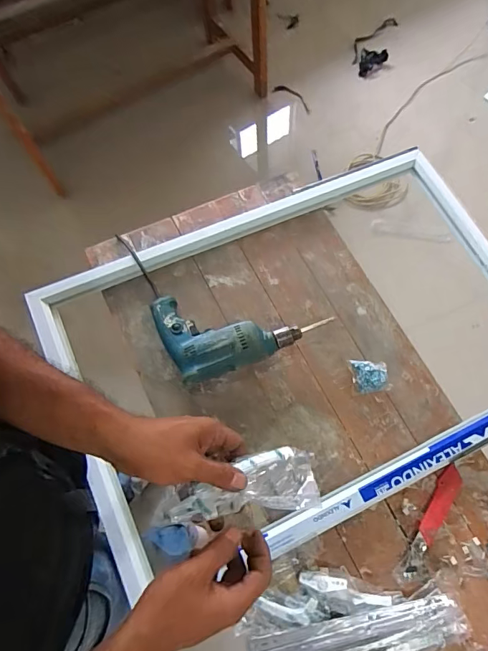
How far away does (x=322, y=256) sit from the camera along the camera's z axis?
83.9cm

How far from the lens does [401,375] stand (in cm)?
73.8

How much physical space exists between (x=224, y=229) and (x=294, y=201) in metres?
0.153

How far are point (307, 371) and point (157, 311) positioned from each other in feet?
0.926

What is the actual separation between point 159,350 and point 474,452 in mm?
573

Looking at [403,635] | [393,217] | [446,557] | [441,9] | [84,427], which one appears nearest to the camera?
[84,427]

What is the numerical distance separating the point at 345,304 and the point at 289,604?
1.671 ft

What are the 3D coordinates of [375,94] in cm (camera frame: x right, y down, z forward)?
(57.7, -97.9, 185.7)

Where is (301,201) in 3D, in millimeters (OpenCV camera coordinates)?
(119, -243, 863)

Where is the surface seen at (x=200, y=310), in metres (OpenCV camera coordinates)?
(-0.078, -0.024, 0.822)

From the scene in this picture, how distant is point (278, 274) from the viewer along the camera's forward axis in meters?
0.837

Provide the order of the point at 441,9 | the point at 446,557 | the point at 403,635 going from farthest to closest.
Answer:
the point at 441,9, the point at 446,557, the point at 403,635

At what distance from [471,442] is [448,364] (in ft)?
3.148

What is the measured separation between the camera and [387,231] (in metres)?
1.627

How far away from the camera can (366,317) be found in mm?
784

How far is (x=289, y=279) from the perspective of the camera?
0.827 m

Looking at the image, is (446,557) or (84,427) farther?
(446,557)

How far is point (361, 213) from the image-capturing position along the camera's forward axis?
162.8 centimetres

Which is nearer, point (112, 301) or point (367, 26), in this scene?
point (112, 301)

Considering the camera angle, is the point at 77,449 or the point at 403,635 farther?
the point at 403,635

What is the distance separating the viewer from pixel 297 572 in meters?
0.617

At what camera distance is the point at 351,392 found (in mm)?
724

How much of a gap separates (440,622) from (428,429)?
0.286m
